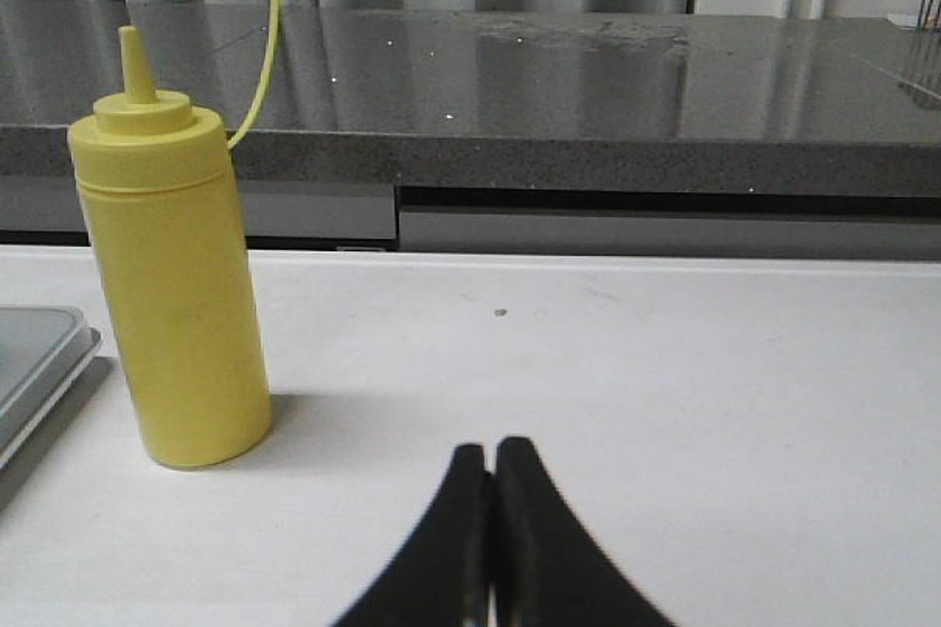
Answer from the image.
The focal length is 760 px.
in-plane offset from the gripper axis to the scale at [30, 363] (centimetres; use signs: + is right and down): [-23.7, 10.0]
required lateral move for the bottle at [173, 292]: left
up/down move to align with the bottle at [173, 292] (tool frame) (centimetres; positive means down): 4.5
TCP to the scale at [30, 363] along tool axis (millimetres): 251
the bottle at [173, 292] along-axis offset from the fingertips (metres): 0.209
